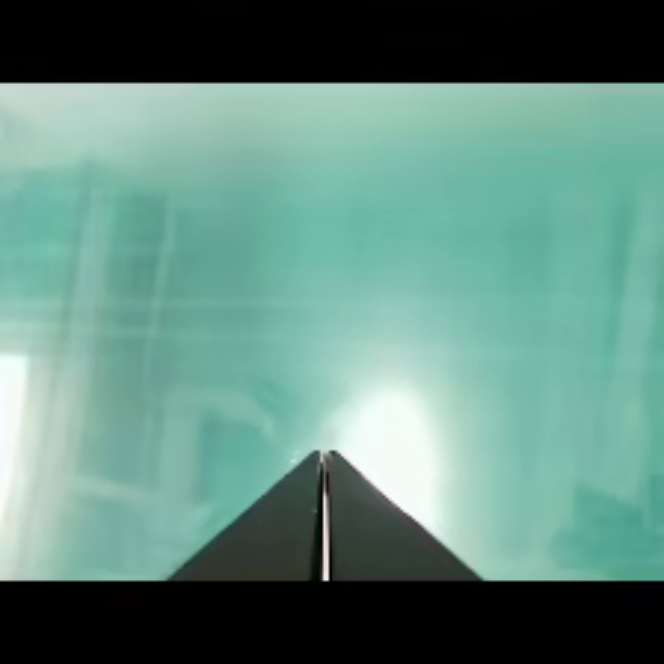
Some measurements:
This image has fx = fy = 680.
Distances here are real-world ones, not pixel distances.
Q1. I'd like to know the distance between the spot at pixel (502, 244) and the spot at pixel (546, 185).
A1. Approx. 4.2 cm

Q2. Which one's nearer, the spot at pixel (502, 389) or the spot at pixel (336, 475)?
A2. The spot at pixel (336, 475)

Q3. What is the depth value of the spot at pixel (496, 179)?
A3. Approx. 41.8 cm

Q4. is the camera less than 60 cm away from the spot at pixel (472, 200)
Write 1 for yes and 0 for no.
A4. 1

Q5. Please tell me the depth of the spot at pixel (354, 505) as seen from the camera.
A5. Approx. 13.5 cm

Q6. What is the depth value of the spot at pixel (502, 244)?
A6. Approx. 41.6 cm

